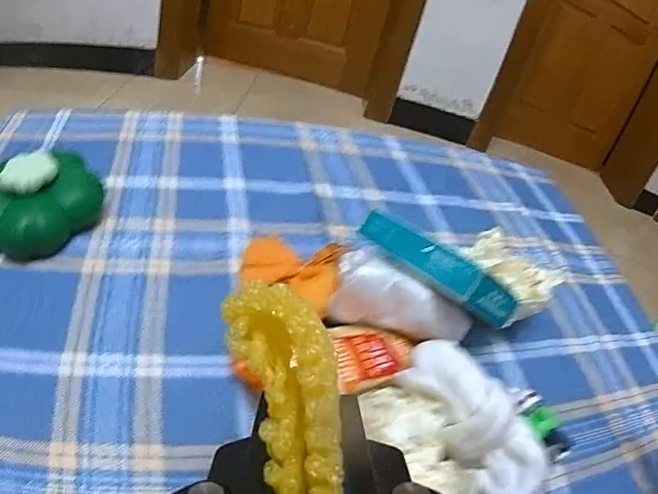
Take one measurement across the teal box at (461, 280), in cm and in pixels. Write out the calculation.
Actual span ≈ 9.9 cm
Edge pixels: (366, 219), (514, 315)
Span in the image = √((514 - 366)² + (315 - 219)²) = 176 px
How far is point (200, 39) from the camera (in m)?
1.874
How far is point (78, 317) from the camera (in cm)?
21.7
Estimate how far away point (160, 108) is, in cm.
152.8
